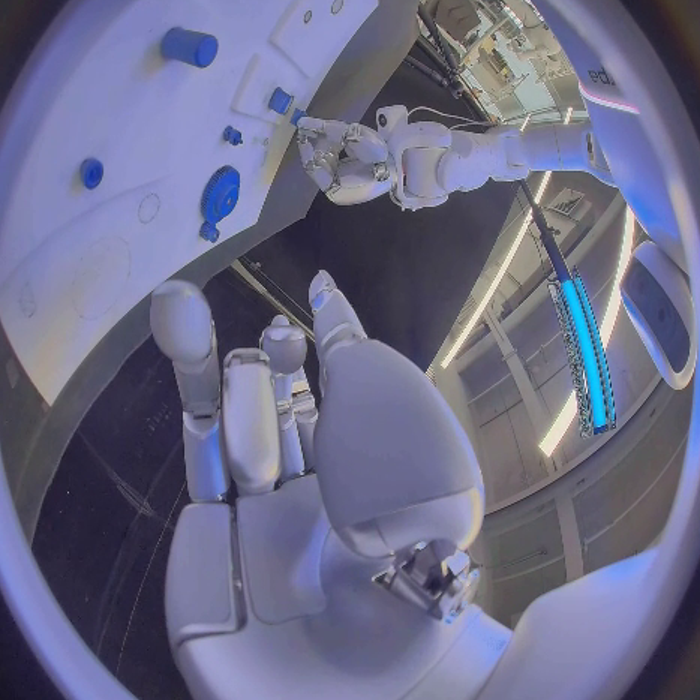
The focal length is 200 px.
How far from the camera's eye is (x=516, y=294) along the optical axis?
2705 millimetres

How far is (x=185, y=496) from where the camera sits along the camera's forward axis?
446mm

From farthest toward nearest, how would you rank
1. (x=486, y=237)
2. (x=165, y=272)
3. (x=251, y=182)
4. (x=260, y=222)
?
(x=486, y=237) → (x=260, y=222) → (x=251, y=182) → (x=165, y=272)

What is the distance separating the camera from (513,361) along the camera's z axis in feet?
6.443

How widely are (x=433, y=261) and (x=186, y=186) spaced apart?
1267 mm

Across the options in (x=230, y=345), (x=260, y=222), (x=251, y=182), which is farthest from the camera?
(x=230, y=345)

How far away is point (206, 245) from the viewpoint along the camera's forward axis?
0.227m

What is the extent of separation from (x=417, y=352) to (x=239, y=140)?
1.341 m

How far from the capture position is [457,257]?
1.166 m

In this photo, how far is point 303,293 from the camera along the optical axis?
1016 millimetres

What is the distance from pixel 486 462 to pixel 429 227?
239.8 cm

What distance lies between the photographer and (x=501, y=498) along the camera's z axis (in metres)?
1.764

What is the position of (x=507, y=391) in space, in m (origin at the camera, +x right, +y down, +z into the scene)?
(2.087, 0.437, 2.193)

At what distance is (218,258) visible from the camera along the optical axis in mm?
288

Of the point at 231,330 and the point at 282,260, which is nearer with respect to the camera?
the point at 231,330

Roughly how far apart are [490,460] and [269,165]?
2985mm

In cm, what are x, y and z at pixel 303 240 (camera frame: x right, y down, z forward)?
(-24.0, -46.2, 98.3)

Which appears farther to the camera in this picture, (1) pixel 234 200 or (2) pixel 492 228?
(2) pixel 492 228

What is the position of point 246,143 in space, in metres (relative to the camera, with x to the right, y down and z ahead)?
(-0.122, -0.202, 0.175)

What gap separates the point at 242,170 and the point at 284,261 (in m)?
0.823

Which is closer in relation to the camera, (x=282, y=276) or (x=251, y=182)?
(x=251, y=182)

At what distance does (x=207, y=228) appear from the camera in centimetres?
19.3

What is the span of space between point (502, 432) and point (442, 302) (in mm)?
1940
